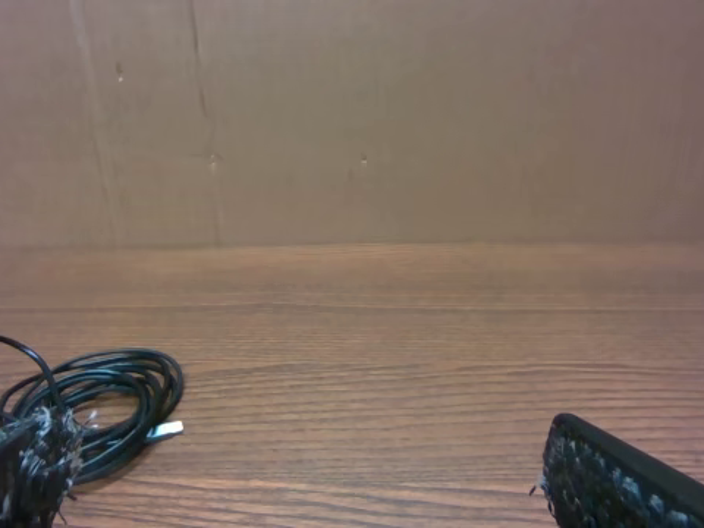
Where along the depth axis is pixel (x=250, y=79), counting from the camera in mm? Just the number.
551
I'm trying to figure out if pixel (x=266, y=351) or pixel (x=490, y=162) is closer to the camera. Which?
pixel (x=266, y=351)
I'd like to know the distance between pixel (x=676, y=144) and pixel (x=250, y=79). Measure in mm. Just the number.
512
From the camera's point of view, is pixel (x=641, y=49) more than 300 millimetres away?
Yes
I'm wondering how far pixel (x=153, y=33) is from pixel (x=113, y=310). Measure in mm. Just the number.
319
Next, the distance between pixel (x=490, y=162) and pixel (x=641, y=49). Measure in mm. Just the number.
194
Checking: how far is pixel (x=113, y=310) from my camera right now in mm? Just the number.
489
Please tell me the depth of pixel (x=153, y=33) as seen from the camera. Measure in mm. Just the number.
527
